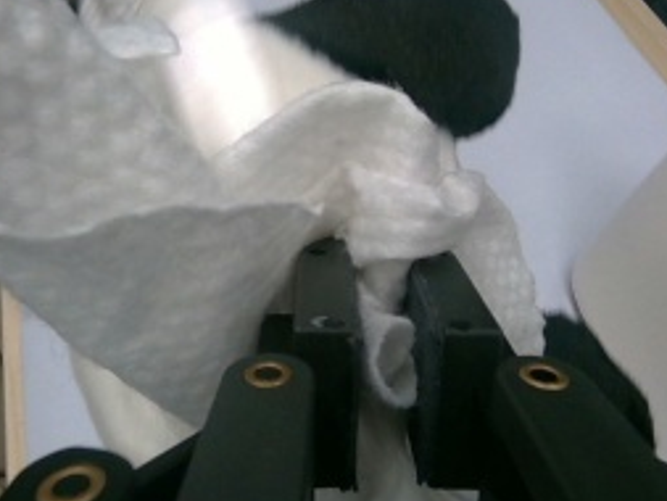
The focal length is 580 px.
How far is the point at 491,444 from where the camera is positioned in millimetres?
73

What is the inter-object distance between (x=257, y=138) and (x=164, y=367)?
0.038 m

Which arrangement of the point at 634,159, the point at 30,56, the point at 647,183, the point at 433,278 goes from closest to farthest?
1. the point at 30,56
2. the point at 433,278
3. the point at 647,183
4. the point at 634,159

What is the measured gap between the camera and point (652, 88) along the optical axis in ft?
1.578

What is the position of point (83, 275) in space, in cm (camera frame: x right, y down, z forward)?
(-3.2, 0.3, 7.3)

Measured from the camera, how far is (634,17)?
0.536m

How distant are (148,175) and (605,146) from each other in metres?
0.435

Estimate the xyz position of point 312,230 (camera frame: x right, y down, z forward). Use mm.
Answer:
(-4, -3, 96)

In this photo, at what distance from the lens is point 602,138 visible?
0.440m

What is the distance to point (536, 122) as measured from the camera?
1.442 feet

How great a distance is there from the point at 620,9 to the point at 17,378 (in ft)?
1.896

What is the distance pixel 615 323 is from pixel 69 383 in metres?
0.295

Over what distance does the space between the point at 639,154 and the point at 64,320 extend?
0.457 m

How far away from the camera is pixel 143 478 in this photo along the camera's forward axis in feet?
0.197

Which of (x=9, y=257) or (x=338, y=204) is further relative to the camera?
(x=338, y=204)

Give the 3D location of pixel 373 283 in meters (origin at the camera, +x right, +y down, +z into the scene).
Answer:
(0.007, 0.005, 0.097)

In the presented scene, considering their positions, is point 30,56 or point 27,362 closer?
point 30,56

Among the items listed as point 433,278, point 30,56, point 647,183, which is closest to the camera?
point 30,56

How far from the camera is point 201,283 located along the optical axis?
0.084 m

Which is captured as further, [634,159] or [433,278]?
[634,159]

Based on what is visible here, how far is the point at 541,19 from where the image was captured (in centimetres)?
50.9

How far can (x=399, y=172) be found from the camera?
3.86 inches
